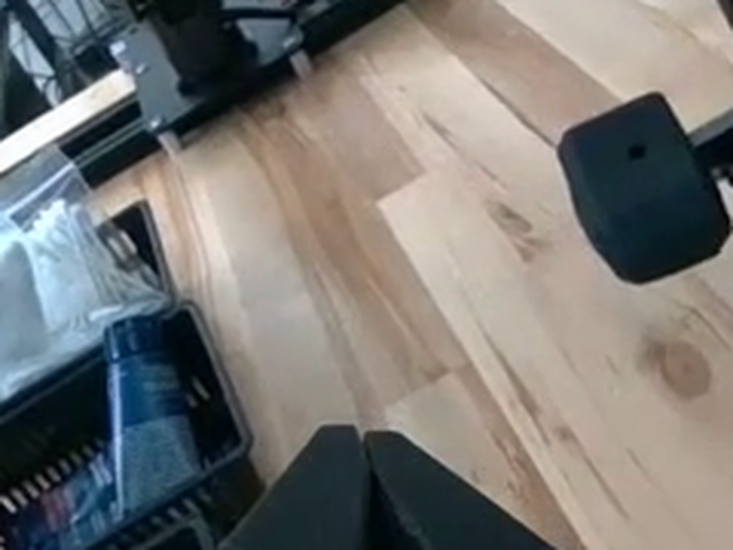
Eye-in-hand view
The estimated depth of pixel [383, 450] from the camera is 9.8 centimeters.
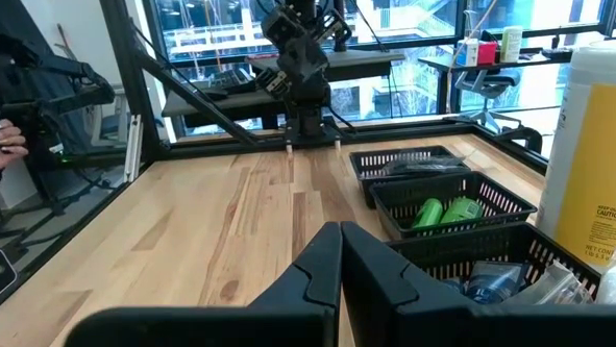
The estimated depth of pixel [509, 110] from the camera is 379.9 centimeters.
